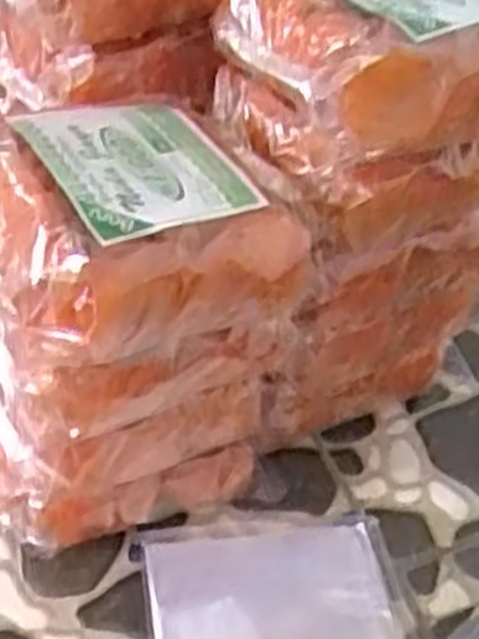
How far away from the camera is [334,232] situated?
1.619 feet

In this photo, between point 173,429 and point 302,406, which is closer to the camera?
point 173,429

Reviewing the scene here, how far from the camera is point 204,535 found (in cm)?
58.3

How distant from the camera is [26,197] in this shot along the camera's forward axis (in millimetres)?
412

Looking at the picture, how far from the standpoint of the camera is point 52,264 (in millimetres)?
398

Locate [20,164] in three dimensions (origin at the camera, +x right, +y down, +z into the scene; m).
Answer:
(-0.097, -0.068, 0.427)

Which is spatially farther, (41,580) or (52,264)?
(41,580)

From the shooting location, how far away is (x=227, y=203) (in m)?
0.442

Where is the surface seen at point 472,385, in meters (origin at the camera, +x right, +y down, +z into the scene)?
(0.161, 0.045, 0.699)

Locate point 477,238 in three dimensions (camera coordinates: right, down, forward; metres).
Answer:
(0.132, -0.046, 0.559)

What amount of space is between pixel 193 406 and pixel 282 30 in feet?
0.653

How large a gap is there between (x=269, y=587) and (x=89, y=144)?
0.876 feet

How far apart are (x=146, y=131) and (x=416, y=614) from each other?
315 millimetres

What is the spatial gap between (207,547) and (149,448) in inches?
3.42

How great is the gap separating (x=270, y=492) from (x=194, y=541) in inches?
2.15

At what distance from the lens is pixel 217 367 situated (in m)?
0.494

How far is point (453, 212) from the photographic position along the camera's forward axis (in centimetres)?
53.2

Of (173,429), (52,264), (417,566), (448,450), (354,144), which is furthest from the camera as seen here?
(448,450)

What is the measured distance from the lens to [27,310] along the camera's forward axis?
1.342 feet

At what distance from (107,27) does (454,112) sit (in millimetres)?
182

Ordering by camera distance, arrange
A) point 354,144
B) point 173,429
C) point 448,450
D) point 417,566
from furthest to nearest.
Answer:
point 448,450 > point 417,566 > point 173,429 > point 354,144

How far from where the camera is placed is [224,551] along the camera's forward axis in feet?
1.883

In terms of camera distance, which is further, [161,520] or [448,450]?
[448,450]
